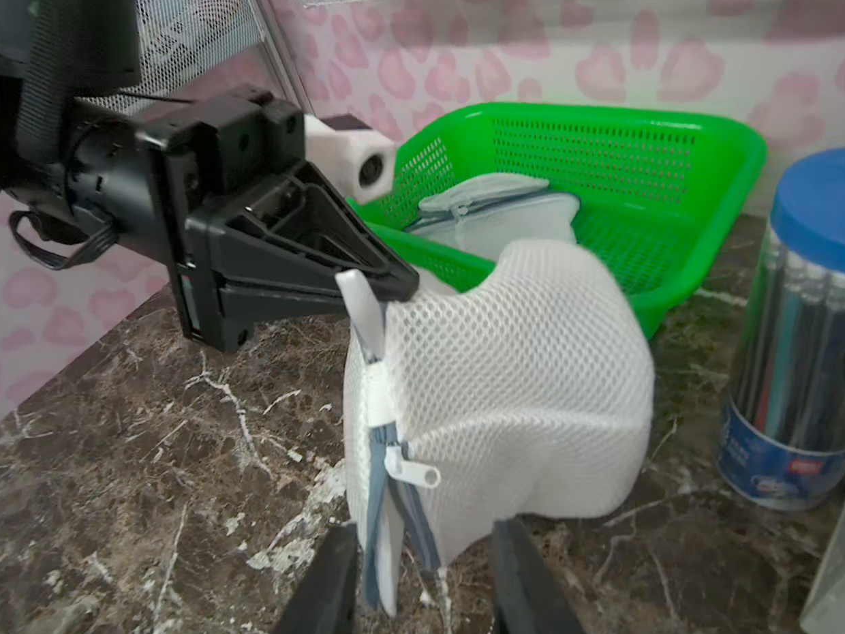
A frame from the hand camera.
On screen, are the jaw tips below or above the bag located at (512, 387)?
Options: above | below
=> below
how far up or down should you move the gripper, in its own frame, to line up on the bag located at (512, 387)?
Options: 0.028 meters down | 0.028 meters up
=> 0.028 meters down
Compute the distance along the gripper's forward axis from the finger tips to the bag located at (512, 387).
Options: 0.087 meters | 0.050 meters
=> 0.087 meters
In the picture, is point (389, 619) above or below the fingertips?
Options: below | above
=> below
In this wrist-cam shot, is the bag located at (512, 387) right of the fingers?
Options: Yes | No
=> Yes
